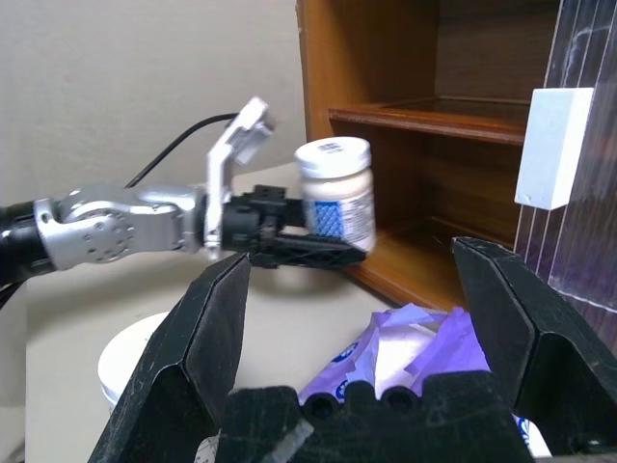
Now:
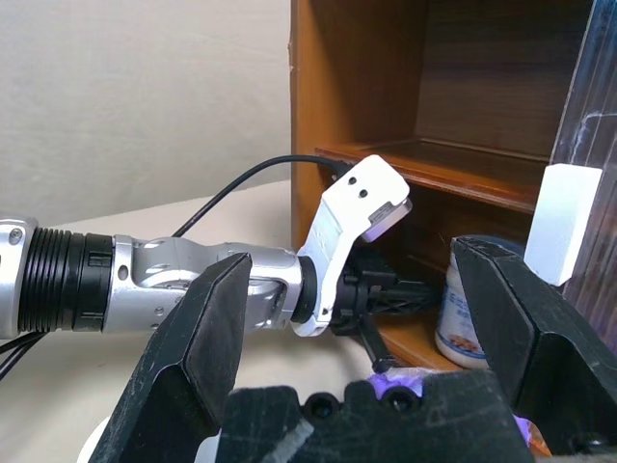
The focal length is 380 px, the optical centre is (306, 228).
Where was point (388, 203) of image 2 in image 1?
moved
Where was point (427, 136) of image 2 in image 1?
[447, 93]
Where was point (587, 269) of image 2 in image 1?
[585, 194]
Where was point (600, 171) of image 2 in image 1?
[591, 90]
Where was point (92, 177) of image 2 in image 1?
[137, 164]
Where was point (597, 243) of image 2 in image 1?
[592, 167]
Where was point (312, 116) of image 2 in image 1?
[323, 76]
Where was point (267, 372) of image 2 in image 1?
[285, 320]
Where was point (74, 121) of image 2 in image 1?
[118, 111]
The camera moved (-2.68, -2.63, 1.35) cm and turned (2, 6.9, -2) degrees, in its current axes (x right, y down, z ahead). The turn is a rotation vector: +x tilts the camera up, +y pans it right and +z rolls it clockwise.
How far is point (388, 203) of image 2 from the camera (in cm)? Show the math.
Match in image 1: it moved, so can't triangulate
Estimated depth ≈ 23.0 cm
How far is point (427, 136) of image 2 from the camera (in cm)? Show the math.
Match in image 1: (447, 93)
Lens distortion: small
Corrected for the turn = (447, 93) rotated by (-2, -6.9, 2) degrees = (400, 116)
Disparity in x = 400 - 427 = -27 px
Pixels from centre = 400 - 306 = 94 px
Depth = (focal length × move right - pixels from centre × move ahead) / disparity = (380 × (-2.68) - 94 × 1.35) / (-27) = (-1018.4 - 126.9) / (-27) = -1145.3 / (-27) = 42.4 cm
